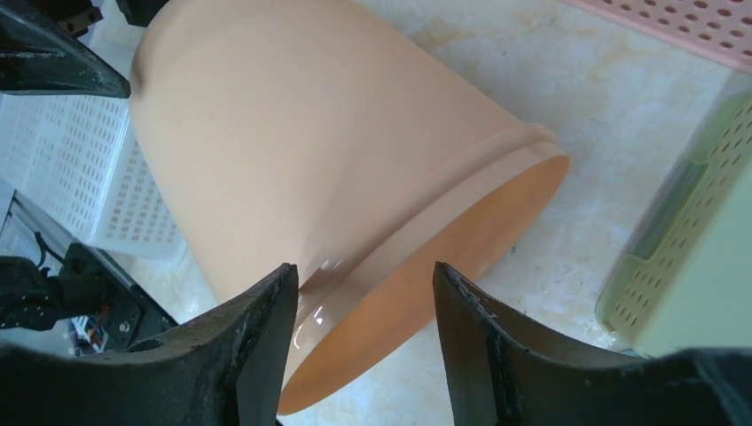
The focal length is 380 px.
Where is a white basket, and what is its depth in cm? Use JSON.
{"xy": [71, 159], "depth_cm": 45.5}
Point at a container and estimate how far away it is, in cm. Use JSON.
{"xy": [343, 166], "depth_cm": 15.9}
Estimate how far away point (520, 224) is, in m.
0.274
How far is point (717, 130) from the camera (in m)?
0.279
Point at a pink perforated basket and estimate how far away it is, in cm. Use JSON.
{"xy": [706, 26], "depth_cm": 27.0}
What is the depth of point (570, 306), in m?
0.323
